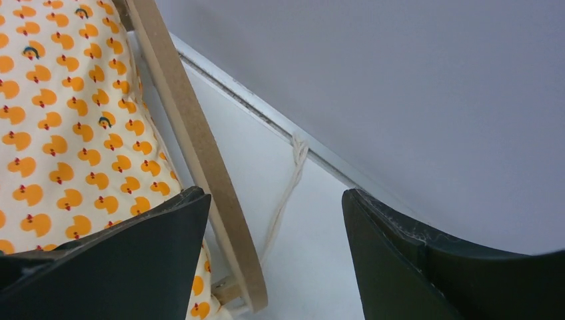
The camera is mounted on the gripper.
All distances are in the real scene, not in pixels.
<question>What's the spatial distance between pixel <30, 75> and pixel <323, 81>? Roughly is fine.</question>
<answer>approx 0.29 metres</answer>
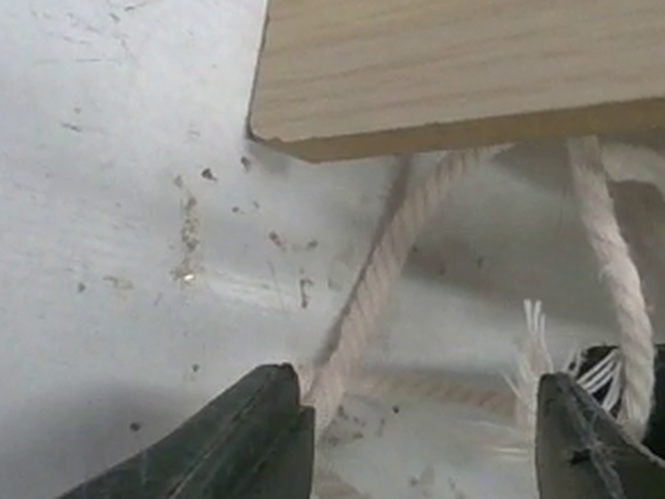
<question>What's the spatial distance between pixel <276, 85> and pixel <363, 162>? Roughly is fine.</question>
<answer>approx 0.03 metres</answer>
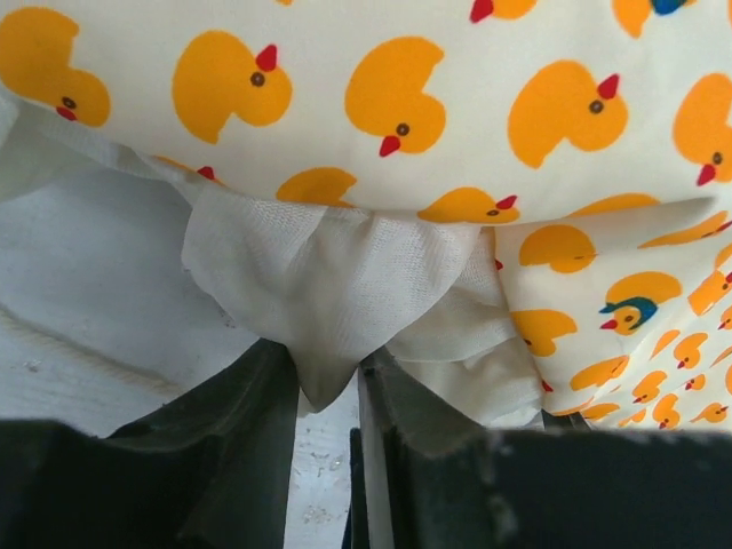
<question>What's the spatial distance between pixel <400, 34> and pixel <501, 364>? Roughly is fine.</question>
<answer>approx 0.09 metres</answer>
